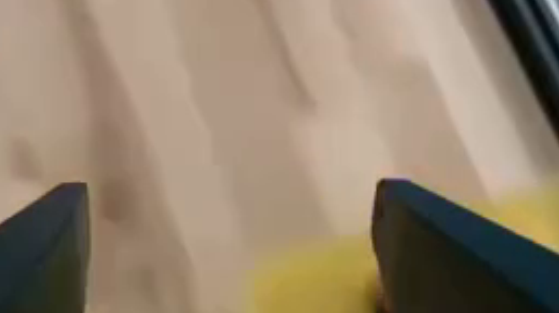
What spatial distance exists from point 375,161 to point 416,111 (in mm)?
39

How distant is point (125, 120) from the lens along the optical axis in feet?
1.173

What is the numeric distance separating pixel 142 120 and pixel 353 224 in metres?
0.118

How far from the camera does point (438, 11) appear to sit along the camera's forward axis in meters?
0.421

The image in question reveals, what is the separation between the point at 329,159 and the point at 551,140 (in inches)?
4.92

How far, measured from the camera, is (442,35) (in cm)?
41.5

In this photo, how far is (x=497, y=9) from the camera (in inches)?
16.74

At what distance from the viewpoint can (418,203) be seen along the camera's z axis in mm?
106

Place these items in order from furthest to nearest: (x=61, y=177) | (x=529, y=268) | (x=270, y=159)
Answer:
(x=270, y=159)
(x=61, y=177)
(x=529, y=268)

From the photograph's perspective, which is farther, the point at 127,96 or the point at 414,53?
the point at 414,53

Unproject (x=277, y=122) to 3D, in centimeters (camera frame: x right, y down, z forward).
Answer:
(-0.2, -1.8, 37.5)

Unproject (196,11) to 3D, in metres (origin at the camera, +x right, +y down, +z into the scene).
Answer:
(-0.046, -0.080, 0.387)

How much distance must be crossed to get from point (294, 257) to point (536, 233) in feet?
0.361

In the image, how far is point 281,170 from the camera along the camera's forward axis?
14.45 inches

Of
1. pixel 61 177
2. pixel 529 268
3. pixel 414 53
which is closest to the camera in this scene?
pixel 529 268

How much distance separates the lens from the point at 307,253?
1.169ft

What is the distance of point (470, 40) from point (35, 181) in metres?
0.253

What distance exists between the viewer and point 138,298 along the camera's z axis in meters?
0.331

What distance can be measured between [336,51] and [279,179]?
0.083 meters

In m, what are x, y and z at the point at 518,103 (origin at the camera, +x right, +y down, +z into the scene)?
(0.130, -0.030, 0.411)

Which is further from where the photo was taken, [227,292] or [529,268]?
[227,292]

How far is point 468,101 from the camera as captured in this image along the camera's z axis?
40.5 cm

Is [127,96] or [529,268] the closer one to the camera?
[529,268]
